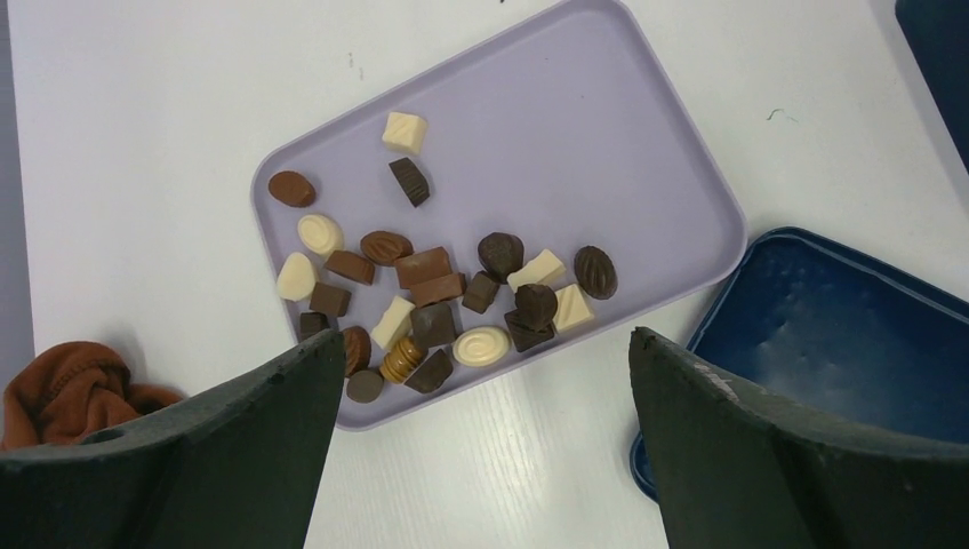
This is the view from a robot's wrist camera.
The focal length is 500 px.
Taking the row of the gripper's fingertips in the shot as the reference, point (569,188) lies above it.
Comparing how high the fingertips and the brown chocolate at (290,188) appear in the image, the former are lower.
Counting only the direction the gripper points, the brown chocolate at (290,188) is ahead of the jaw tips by 20.2 centimetres.
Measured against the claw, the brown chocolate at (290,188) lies left.
